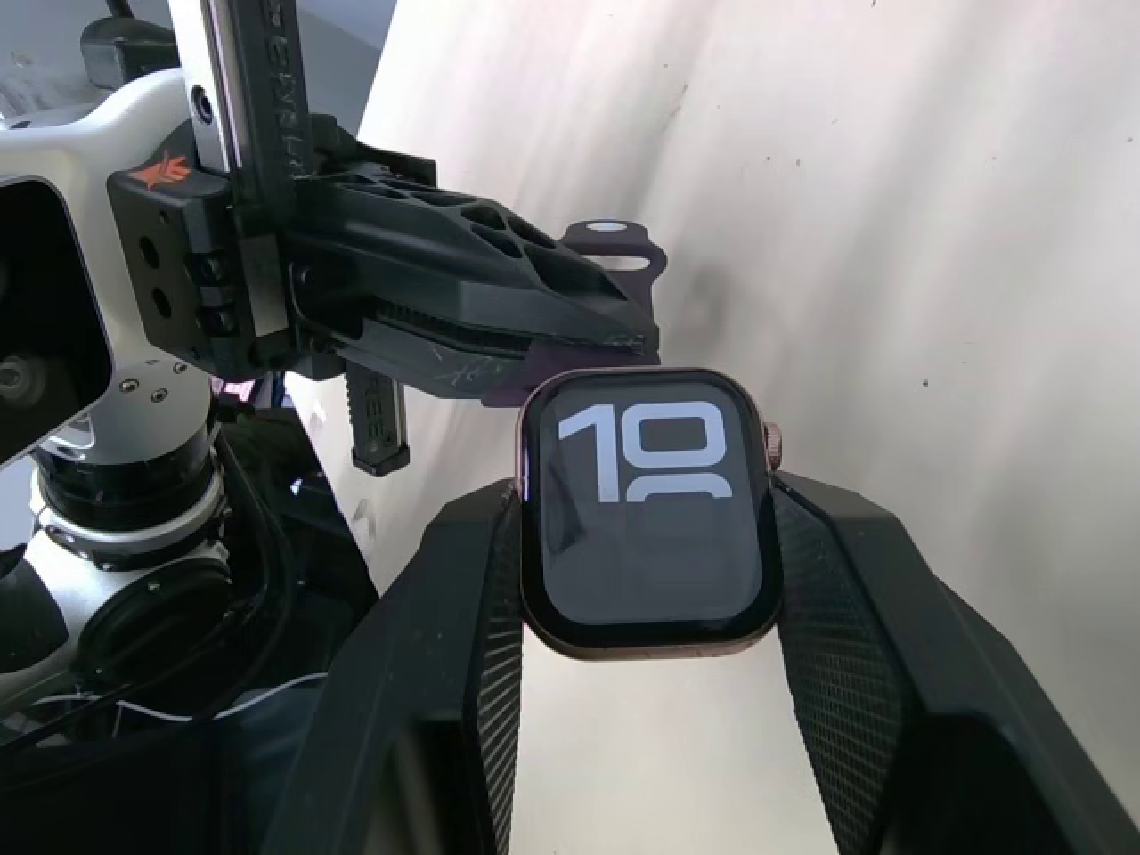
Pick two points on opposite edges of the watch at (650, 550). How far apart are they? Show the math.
Physical span ≈ 4.0 cm
Endpoints: (644, 369), (654, 658)
Span in the image = √((654 - 644)² + (658 - 369)²) = 289 px
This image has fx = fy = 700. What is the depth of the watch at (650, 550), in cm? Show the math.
Distance = focal length · physical span / span in the image = 700 · 4.0 / 289 = 9.7 cm
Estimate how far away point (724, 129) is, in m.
0.190
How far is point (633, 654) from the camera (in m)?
0.090
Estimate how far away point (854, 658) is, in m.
0.066
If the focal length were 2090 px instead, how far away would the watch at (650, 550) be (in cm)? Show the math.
Distance = focal length · physical span / span in the image = 2090 · 4.0 / 289 = 28.9 cm
